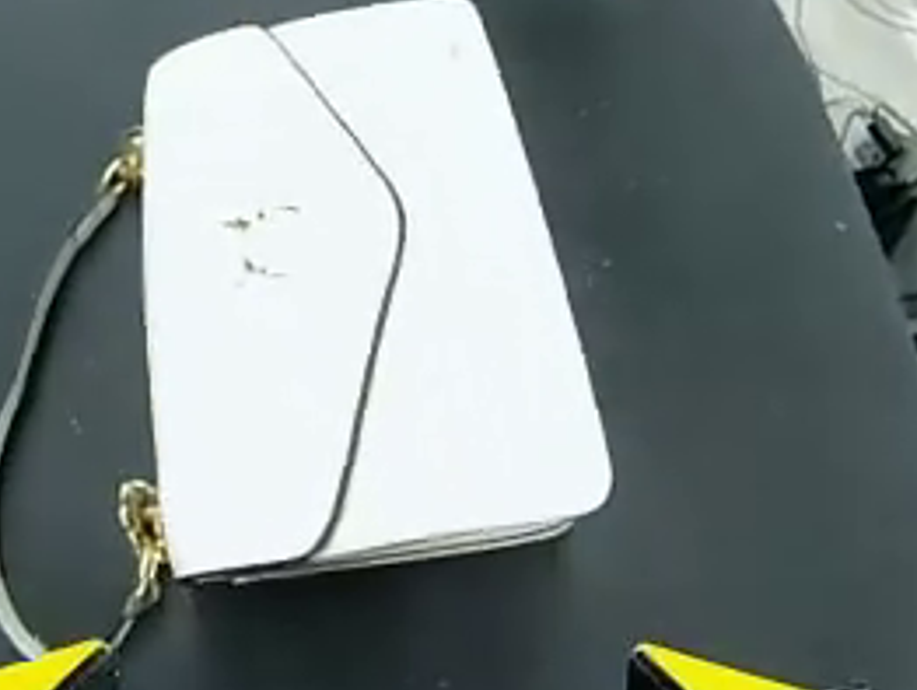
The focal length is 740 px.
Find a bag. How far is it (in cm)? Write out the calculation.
Location: (355, 288)
Edge pixels: (143, 325), (558, 256)
Size in pixels = sqrt((558 - 143)^2 + (325 - 256)^2) = 421 px
Physical size: about 13.8 cm
Distance = focal length * physical size / size in pixels = 740 * 13.8 / 421 = 24.3 cm
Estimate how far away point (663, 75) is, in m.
0.320
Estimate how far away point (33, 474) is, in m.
0.272
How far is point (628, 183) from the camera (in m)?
0.303
